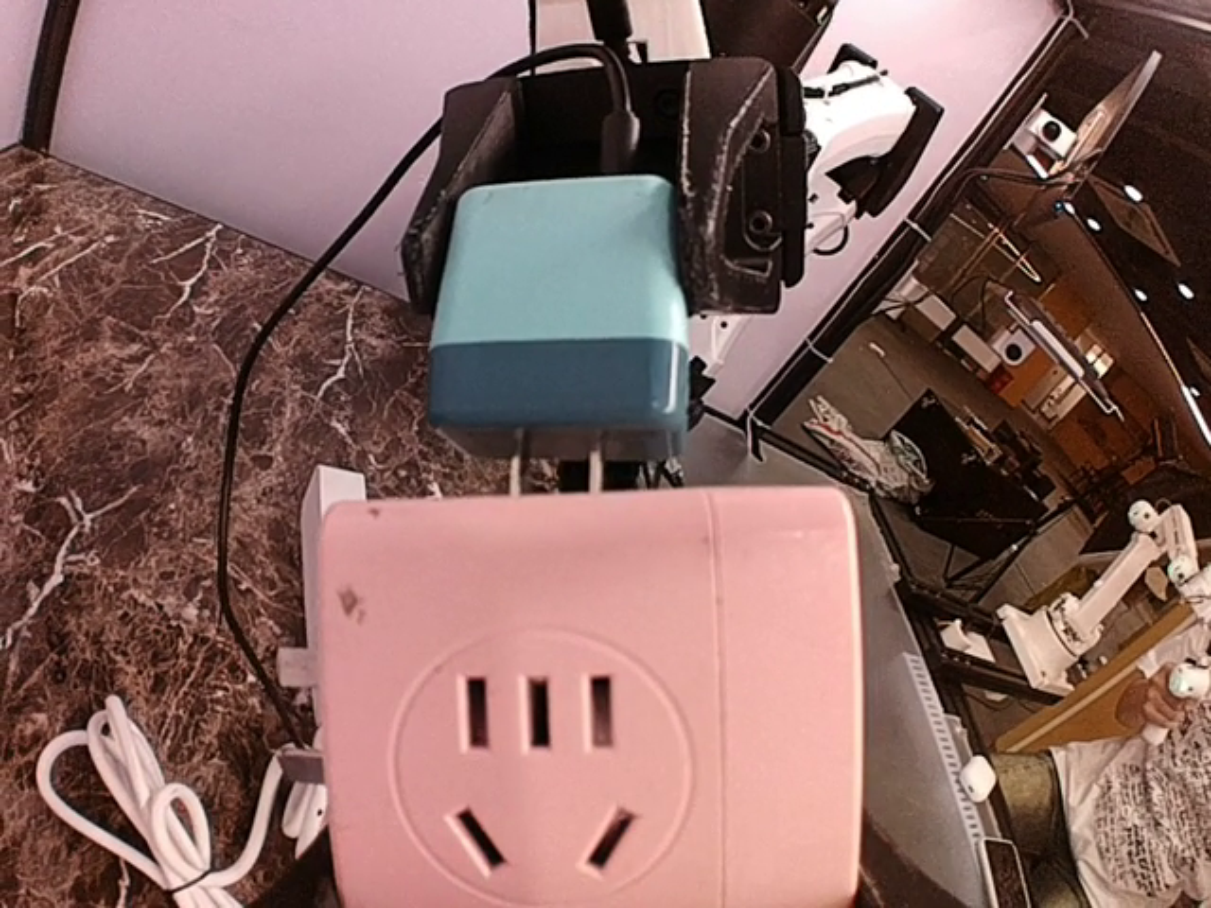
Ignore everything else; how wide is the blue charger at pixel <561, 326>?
4.0 centimeters.
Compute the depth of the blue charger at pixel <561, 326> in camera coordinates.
9.6 centimeters.
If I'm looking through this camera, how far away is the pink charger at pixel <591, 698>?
6.2 centimeters.
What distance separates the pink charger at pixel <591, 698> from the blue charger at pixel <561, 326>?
5.6 centimeters.
